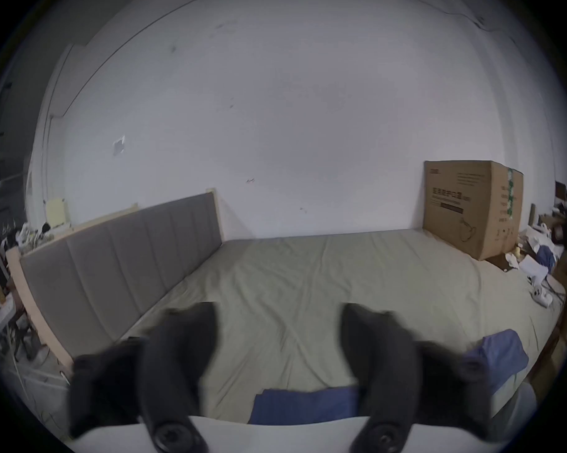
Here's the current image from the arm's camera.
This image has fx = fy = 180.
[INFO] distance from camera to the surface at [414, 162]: 97.6 cm
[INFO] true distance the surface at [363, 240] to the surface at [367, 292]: 50.0 cm
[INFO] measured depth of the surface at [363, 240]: 96.5 cm
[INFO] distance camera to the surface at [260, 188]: 114.2 cm
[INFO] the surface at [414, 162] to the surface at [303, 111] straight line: 84.1 cm
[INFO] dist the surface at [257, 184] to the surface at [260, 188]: 2.9 cm
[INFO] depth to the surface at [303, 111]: 97.3 cm
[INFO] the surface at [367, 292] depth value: 52.4 cm
